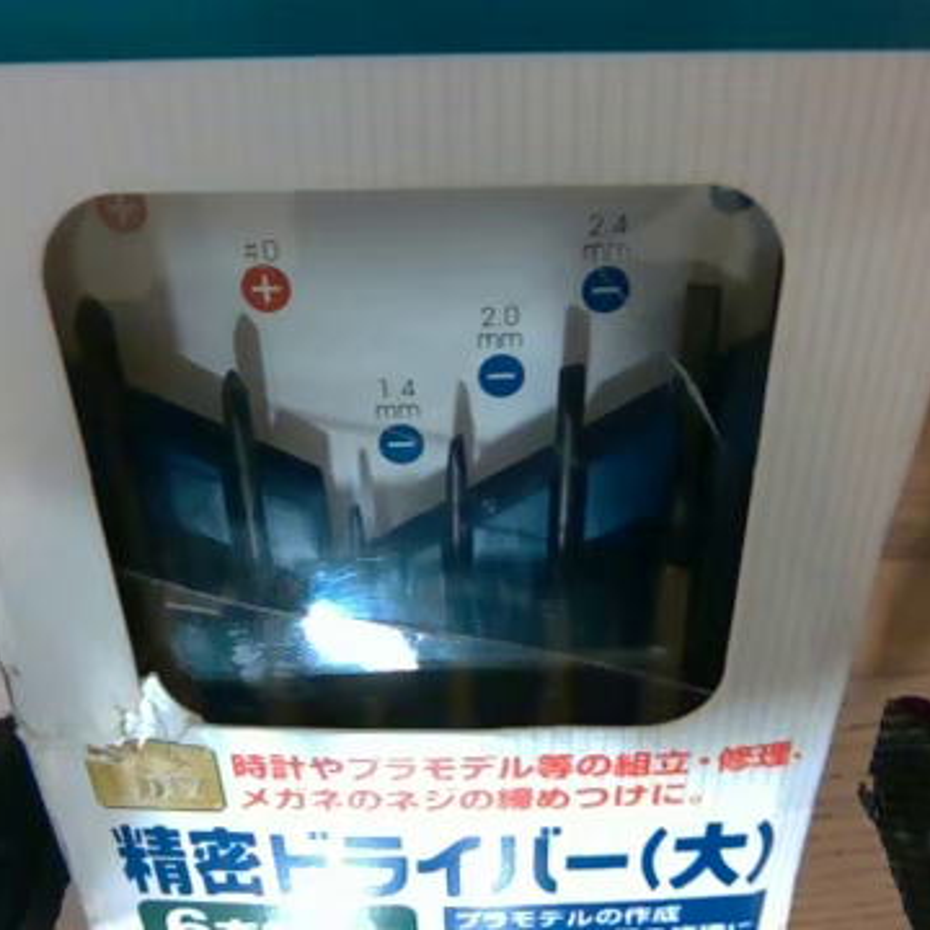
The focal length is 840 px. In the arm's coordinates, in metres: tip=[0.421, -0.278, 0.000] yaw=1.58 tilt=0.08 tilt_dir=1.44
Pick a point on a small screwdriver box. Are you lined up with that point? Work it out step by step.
Small screwdriver box: at (409, 306)
Spot straight below the gripper: (471, 768)
Error right in the image ≈ -0.006 m
Error up in the image ≈ 0.053 m
Image right, in the arm's axes = (cos(yaw), sin(yaw)) = (cos(1.58), sin(1.58)) = (-0.009, 1.000)
Image up, in the arm's axes = (-sin(yaw), cos(yaw)) = (-1.000, -0.009)
Move = error right × image right + error up × image up = -0.006 × (-0.009, 1.000) + 0.053 × (-1.000, -0.009) = (-0.053, -0.006) m
Goal = tip + move = (0.421, -0.278) + (-0.053, -0.006) = (0.368, -0.284) m
Length of the move = √((-0.053)² + (-0.006)²) = 0.053 m
Lined up (within 0.02 m)? 0.053 ≥ 0.02, so no
